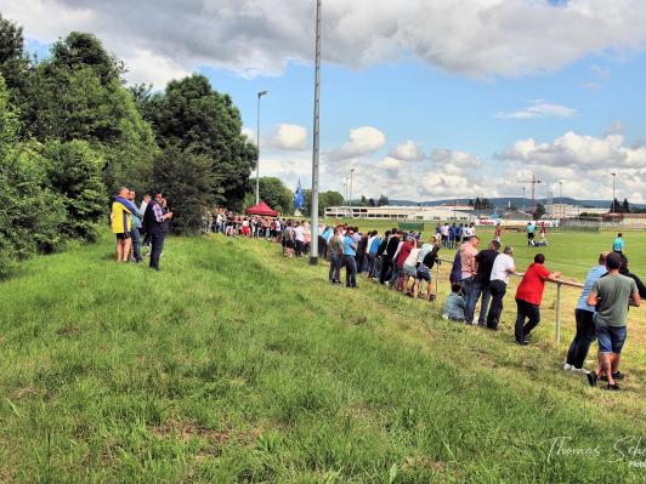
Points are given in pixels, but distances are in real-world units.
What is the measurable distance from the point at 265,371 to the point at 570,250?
3683 cm

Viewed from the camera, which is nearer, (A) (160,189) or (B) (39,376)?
(B) (39,376)

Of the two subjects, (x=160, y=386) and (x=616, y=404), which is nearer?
(x=160, y=386)

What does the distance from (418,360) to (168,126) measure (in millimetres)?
44882

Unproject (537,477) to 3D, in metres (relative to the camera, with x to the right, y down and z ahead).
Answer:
(1.38, 1.52, 3.46)

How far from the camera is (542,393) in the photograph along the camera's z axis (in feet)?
19.6

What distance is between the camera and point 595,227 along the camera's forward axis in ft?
250

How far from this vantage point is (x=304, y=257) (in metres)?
25.2

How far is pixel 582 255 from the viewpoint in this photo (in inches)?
1310

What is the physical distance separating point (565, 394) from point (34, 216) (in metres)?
10.6

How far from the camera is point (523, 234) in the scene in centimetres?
6340

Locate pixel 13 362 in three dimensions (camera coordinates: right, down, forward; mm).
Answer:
(-3071, 1195, 5259)

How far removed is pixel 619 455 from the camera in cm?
396

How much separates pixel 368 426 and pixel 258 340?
2656mm

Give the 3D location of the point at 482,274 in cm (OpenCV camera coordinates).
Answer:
(352, 72, 1183)

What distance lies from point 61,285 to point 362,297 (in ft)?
24.0

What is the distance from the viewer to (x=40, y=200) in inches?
448

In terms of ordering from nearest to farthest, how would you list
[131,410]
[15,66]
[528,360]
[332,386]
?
[131,410] → [332,386] → [528,360] → [15,66]

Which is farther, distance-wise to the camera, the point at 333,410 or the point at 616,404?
the point at 616,404

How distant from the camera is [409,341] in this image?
27.0 feet

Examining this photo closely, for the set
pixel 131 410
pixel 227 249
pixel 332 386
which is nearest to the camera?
pixel 131 410

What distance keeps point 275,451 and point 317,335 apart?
3554 mm

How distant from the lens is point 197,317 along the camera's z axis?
24.7 feet
